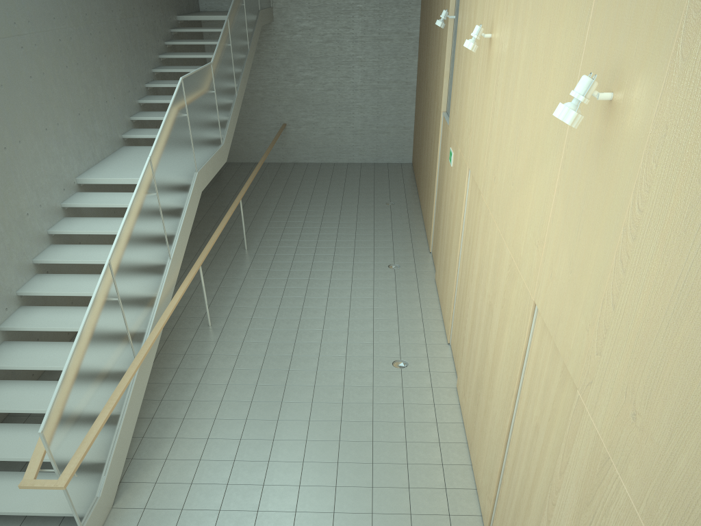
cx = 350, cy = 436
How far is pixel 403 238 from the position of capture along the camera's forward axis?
10.1 meters

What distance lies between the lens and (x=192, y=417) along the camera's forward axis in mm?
5980

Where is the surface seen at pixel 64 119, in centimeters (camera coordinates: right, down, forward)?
(-346, -384, 703)

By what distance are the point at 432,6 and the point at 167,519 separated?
32.1 ft

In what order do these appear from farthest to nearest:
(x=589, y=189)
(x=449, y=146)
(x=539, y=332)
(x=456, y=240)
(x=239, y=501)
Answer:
(x=449, y=146) → (x=456, y=240) → (x=239, y=501) → (x=539, y=332) → (x=589, y=189)

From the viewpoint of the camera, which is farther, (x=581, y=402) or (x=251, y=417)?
(x=251, y=417)

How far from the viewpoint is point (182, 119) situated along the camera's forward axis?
6.68 meters

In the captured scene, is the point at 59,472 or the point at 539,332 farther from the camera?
the point at 59,472

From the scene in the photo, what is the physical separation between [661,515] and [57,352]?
5.61 metres

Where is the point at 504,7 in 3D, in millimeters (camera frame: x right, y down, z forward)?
(1146, -3190, 4316)

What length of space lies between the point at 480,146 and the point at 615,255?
136 inches

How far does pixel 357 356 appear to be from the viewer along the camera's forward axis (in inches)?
273

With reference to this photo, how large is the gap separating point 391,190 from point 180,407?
8.32 metres

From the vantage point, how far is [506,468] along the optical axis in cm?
414

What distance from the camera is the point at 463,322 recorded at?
20.2ft

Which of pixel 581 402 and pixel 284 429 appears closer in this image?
pixel 581 402

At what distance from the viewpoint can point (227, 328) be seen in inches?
295

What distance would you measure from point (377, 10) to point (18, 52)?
29.3 feet

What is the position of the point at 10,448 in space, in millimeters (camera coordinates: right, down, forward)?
(-2968, 97, 5079)

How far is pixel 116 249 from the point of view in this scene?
16.4 ft

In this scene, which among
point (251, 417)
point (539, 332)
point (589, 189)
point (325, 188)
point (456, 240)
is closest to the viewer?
point (589, 189)

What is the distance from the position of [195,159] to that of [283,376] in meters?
3.03

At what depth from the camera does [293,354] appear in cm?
697
